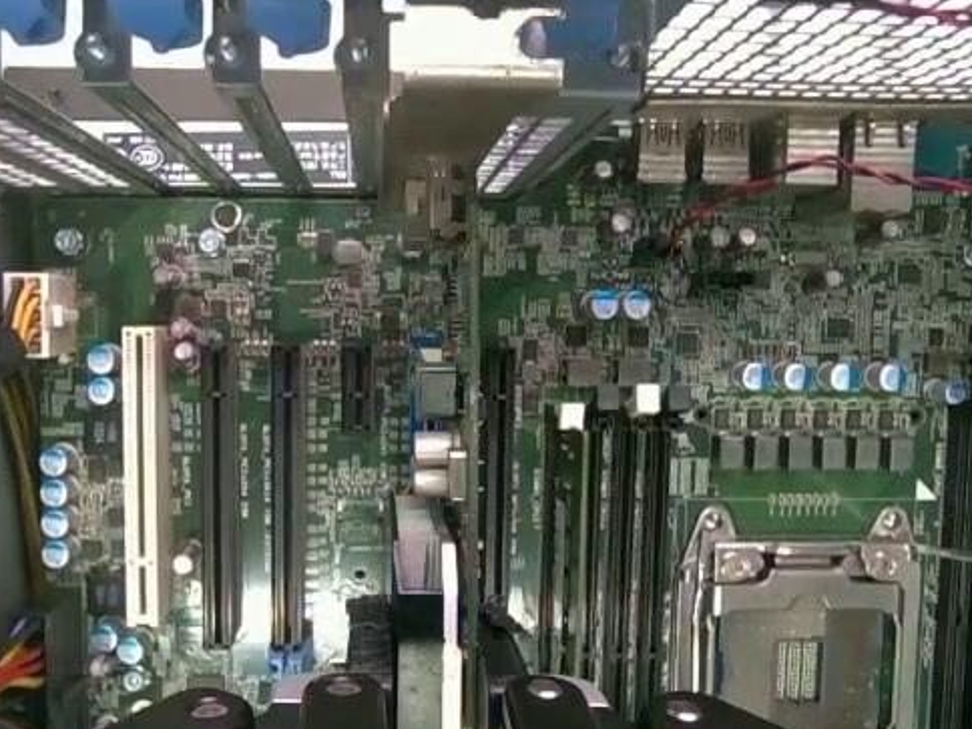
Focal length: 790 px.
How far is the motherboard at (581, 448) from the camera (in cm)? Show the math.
Actual span ≈ 27.5 cm
Endpoints: (43, 412), (950, 474)
Span in pixels = √((950 - 43)² + (474 - 412)²) = 909 px
Distance = focal length × actual span / span in pixels = 790 × 27.5 / 909 = 23.9 cm
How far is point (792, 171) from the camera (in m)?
0.20
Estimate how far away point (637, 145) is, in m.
0.22
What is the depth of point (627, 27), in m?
0.12
